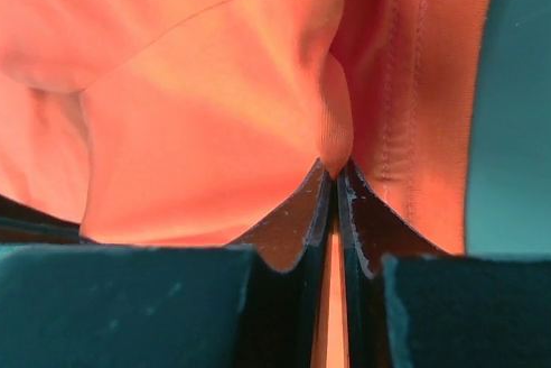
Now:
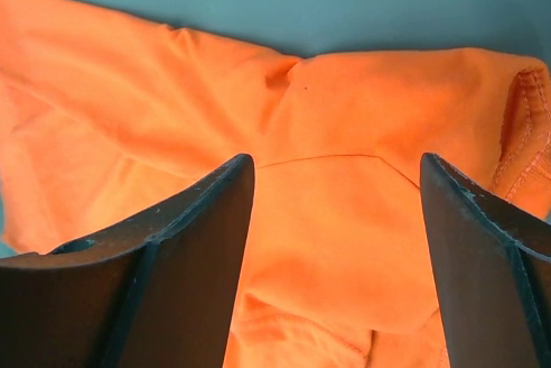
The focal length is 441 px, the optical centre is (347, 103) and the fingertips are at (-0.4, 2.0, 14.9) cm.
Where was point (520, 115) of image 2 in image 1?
out of view
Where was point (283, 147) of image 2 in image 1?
[148, 14]
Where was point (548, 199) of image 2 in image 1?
out of view
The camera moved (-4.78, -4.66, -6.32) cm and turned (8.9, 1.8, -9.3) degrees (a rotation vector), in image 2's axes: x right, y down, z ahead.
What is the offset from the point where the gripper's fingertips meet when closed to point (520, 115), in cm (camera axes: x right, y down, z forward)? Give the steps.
Match in image 1: out of view, so can't triangulate
Depth ~ 17.5 cm
Right of the camera = (x - centre x) * depth / focal length = (520 - 347) * 17.5 / 441 = 6.9 cm
Down from the camera = (y - centre y) * depth / focal length = (115 - 103) * 17.5 / 441 = 0.5 cm
Offset = (right, down, depth) - fingertips = (6.9, 0.5, 17.5) - (-0.4, 2.0, 14.9) = (7.3, -1.5, 2.6) cm
Is that point where the fingertips would close? no
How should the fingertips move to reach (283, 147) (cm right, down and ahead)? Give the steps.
Match in image 1: (148, 14)
Lens distortion: small
Corrected for the turn = (148, 14) rotated by (-8.9, -1.8, 9.3) degrees = (148, 51)
Disparity in x = 148 - 283 = -135 px
Pixels from centre = 148 - 347 = -199 px
Depth = (focal length * move right - pixels from centre * move ahead) / disparity = (441 * (-4.78) - (-199) * (-6.32)) / (-135) = (-2107.98 - 1257.68) / (-135) = -3365.66 / (-135) = 24.9 cm
Right of the camera = (x - centre x) * depth / focal length = (283 - 347) * 24.9 / 441 = -3.6 cm
Down from the camera = (y - centre y) * depth / focal length = (147 - 103) * 24.9 / 441 = 2.5 cm
Offset = (right, down, depth) - fingertips = (-3.6, 2.5, 24.9) - (-0.4, 2.0, 14.9) = (-3.2, 0.5, 10.0) cm
Is that point where the fingertips would close? no
